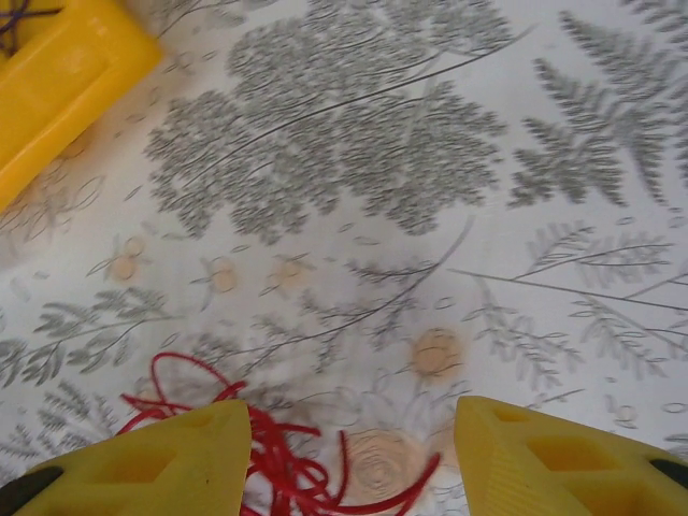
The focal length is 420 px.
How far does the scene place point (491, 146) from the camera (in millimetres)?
156

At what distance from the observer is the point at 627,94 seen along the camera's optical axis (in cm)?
14.7

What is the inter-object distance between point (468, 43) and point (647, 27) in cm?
6.1

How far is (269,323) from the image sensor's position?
176mm

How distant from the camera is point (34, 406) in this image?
199mm

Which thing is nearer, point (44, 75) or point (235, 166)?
point (44, 75)

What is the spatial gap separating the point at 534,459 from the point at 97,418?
7.86 inches

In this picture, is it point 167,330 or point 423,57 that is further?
point 167,330

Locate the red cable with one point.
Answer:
[280,452]

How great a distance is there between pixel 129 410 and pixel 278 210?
0.380ft

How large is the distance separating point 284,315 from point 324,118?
81 millimetres

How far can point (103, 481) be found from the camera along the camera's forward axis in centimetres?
6.2

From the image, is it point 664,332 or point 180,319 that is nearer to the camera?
point 664,332

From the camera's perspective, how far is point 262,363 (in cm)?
17.8

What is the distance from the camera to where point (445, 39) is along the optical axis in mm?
156

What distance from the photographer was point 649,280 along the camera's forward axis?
0.494ft

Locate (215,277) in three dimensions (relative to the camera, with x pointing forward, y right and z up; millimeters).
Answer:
(178, -56, -9)

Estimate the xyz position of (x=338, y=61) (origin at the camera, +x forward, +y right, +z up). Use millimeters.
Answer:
(163, -4, 76)
